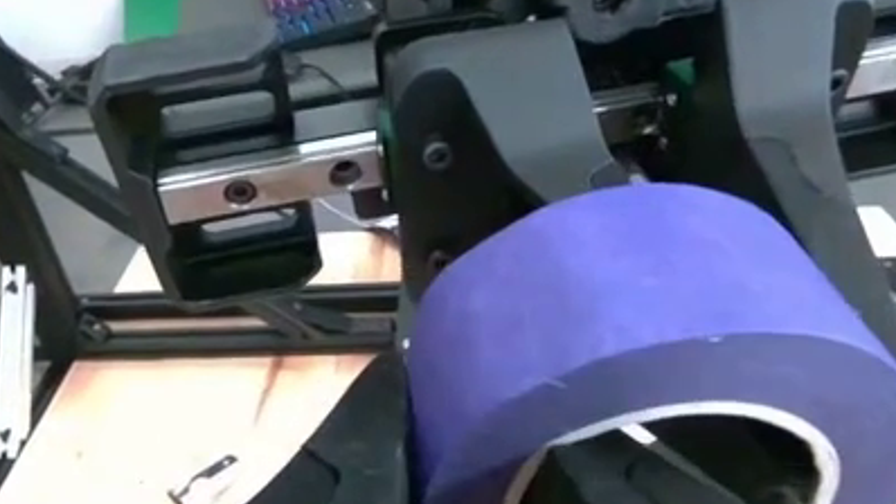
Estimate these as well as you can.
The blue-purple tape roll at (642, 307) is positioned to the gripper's right.
